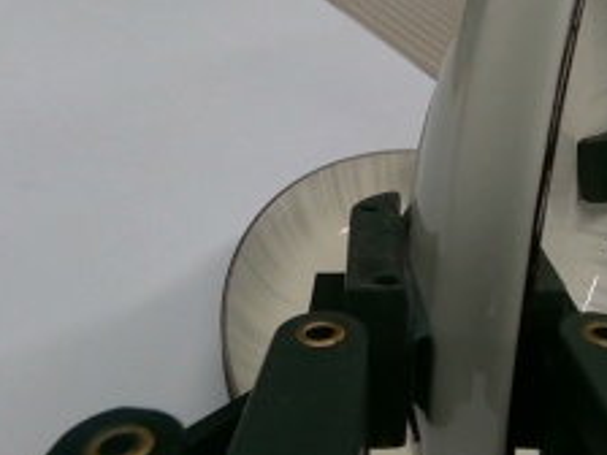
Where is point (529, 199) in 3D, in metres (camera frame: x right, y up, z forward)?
(0.027, 0.003, 0.068)

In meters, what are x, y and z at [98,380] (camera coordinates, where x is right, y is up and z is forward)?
(-0.071, -0.053, 0.216)

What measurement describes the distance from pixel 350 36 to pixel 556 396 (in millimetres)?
379

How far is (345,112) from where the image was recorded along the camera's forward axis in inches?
13.77

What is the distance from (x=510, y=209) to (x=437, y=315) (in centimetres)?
1.7

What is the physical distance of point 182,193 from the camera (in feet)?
0.935

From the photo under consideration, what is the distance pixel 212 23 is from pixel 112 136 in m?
0.135

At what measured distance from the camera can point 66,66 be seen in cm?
34.1

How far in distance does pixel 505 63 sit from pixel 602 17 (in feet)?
0.422

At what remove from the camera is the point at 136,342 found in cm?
22.8

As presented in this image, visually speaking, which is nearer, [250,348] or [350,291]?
[350,291]

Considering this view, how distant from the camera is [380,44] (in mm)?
414

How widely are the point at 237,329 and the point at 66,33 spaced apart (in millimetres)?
255

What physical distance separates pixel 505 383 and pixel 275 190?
0.755ft

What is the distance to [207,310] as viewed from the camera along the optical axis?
0.793 ft

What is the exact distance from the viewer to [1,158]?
0.933ft

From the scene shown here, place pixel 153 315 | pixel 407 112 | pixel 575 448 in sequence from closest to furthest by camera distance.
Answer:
pixel 575 448 < pixel 153 315 < pixel 407 112

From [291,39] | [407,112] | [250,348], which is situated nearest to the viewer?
[250,348]

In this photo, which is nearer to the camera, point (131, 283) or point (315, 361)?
point (315, 361)

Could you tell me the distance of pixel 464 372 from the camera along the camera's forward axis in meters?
0.073

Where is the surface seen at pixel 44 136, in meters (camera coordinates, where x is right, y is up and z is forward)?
(-0.124, 0.044, 0.299)

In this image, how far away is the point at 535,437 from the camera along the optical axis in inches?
2.97

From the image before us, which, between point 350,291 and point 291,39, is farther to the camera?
point 291,39
